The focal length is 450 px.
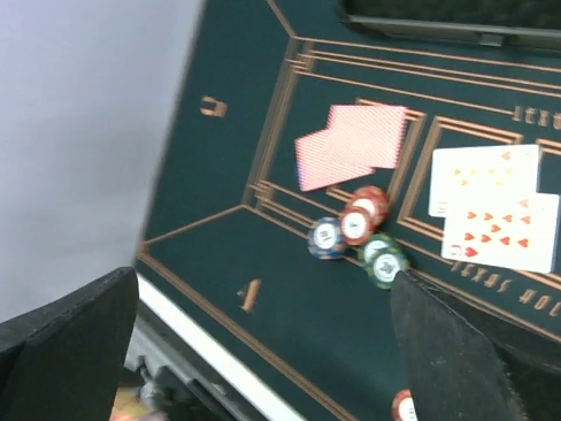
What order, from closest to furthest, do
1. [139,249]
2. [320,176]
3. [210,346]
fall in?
1. [320,176]
2. [210,346]
3. [139,249]

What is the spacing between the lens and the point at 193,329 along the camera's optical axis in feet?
2.120

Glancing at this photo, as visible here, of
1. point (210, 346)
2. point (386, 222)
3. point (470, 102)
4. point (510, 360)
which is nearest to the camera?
point (510, 360)

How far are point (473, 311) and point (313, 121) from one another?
0.443 m

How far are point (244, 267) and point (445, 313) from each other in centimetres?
49.3

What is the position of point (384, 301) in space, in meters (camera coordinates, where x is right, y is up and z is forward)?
(0.103, -0.091, 0.450)

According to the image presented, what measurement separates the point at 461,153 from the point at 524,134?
0.175ft

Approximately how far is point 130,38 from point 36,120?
18.2cm

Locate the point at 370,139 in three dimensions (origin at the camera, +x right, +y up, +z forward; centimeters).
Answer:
(9.4, 7.3, 47.5)

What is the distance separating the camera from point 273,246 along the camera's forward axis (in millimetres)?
557

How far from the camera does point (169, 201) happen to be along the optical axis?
70.9 centimetres

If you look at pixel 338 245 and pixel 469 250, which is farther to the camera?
pixel 338 245

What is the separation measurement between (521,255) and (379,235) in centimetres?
12.4

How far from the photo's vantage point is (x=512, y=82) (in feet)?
1.273

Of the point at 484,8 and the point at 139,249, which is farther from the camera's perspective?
the point at 139,249

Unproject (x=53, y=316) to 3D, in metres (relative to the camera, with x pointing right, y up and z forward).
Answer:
(-0.049, -0.023, 0.096)

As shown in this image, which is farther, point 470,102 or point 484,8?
point 470,102

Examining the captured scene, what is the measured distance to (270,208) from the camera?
563mm

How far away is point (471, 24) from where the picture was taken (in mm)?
368

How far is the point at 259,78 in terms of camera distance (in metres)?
0.595

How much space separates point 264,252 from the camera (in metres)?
0.565

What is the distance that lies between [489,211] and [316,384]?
260 mm

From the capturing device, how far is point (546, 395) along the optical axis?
0.066 m
